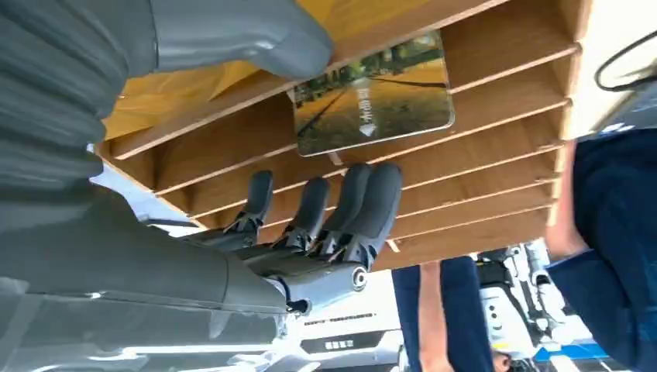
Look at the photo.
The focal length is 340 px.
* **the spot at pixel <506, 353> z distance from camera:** 1.69 m
